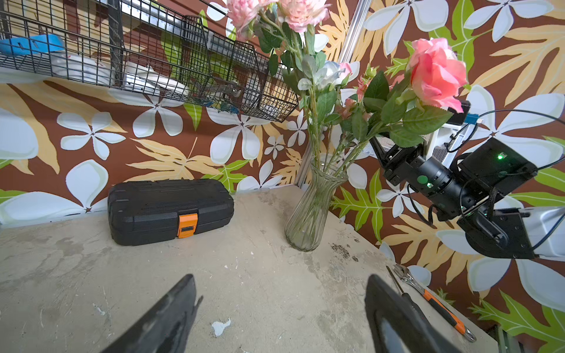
* **the black case near (x=146, y=205) lateral offset from jaws:** Left: 27 cm
* **the vase near (x=307, y=222) offset from gripper (L/R):** Right: 7 cm
* **remaining stroke from the gripper tips to the black case near (x=146, y=205):** 26 cm
* **fingertip plane to the vase near (x=307, y=222):** 34 cm
